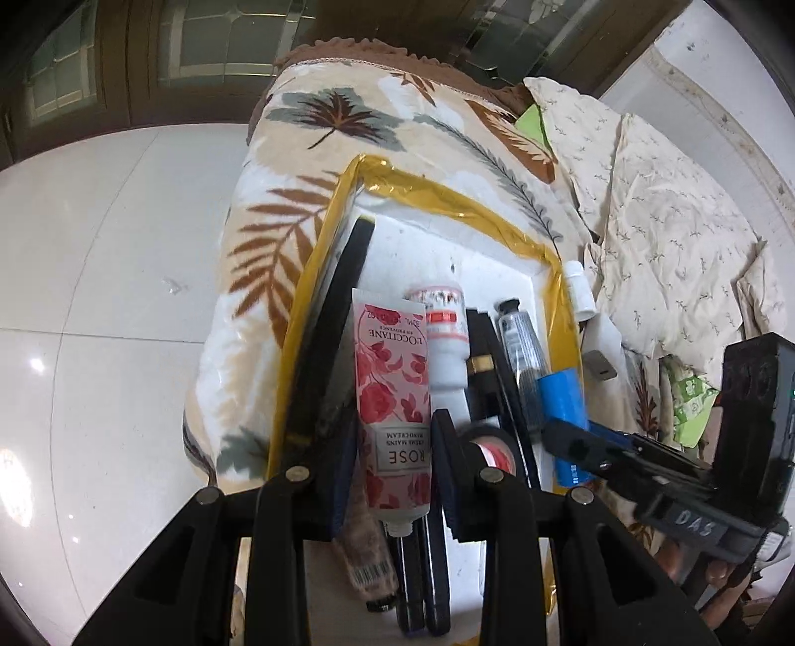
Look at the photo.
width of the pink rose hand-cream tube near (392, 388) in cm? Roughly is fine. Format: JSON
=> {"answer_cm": 3}
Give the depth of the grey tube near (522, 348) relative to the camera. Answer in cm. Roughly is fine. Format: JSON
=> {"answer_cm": 20}
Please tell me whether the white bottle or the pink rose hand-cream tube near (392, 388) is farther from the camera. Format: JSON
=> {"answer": "white bottle"}
